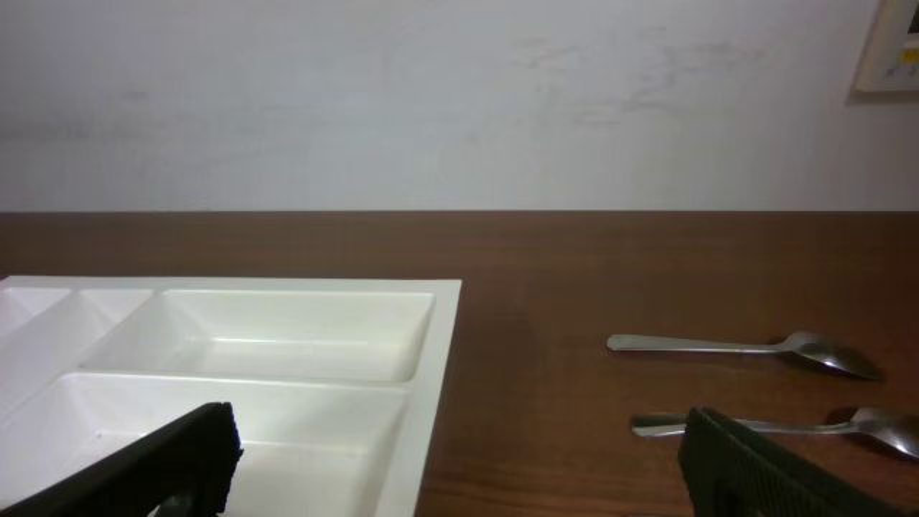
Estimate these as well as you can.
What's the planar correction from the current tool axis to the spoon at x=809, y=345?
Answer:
25.6 cm to the right, 12.7 cm down
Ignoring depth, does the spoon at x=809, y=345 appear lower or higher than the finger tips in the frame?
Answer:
Higher
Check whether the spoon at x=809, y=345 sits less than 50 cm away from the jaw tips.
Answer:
Yes
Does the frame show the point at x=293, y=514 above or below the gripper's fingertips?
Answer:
Below
